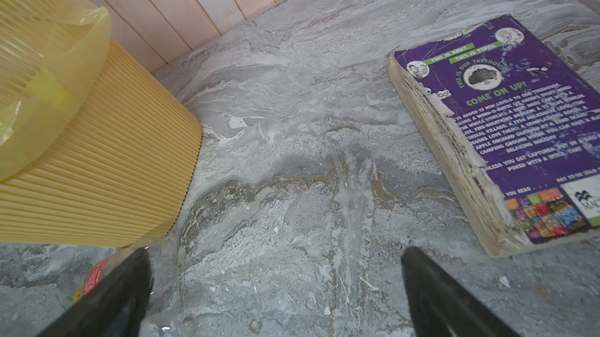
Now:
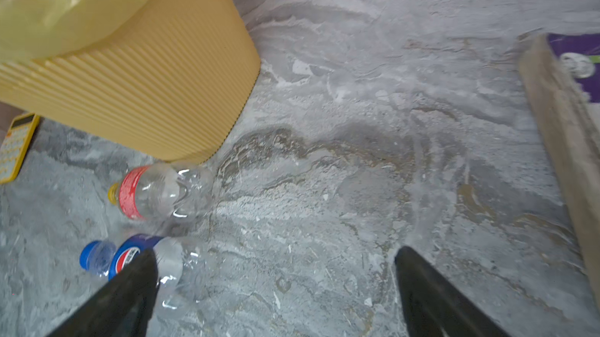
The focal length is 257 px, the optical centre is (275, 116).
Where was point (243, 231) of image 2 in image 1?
[212, 289]
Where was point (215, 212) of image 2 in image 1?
[184, 280]
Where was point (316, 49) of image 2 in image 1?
[245, 103]
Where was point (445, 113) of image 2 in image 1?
[350, 128]
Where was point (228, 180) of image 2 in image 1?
[191, 244]
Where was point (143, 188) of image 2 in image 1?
hidden
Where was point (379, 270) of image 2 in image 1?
[330, 278]
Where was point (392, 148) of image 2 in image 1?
[319, 168]
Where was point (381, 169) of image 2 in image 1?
[314, 189]
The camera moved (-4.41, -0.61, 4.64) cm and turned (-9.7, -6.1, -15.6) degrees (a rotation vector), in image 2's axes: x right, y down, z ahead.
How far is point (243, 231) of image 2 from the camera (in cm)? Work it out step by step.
Same point in image 1: (212, 289)
Lens distortion: small, but non-square pixels can throw off triangulation
Depth by eye ≈ 27.4 cm
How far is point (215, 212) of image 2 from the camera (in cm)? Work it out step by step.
Same point in image 1: (184, 280)
Lens distortion: small, but non-square pixels can throw off triangulation
Depth by eye ≈ 29.7 cm
